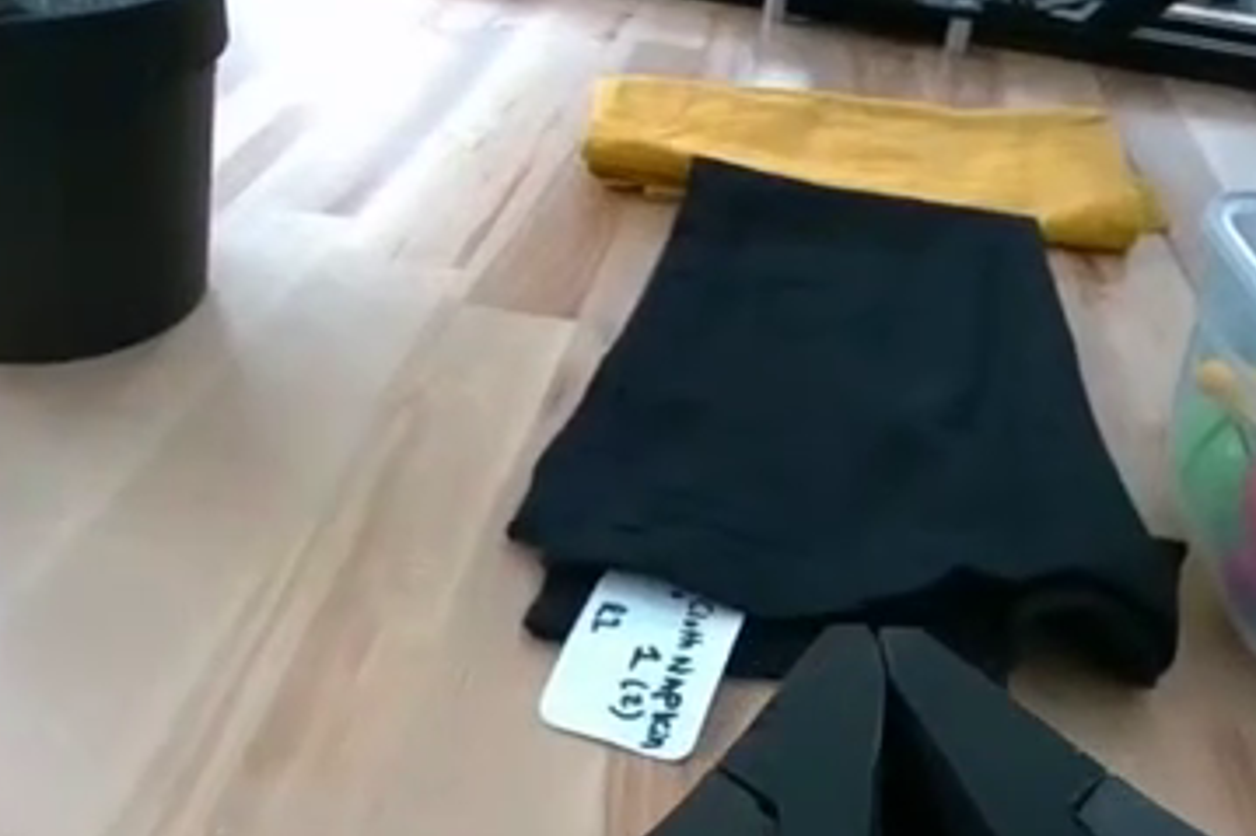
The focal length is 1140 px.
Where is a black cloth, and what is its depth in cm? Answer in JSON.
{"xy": [827, 459], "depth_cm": 31.6}
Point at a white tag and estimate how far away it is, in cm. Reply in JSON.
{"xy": [631, 687], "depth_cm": 25.1}
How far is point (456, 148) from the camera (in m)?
0.457
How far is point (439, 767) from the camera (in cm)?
23.0
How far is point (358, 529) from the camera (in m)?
0.280
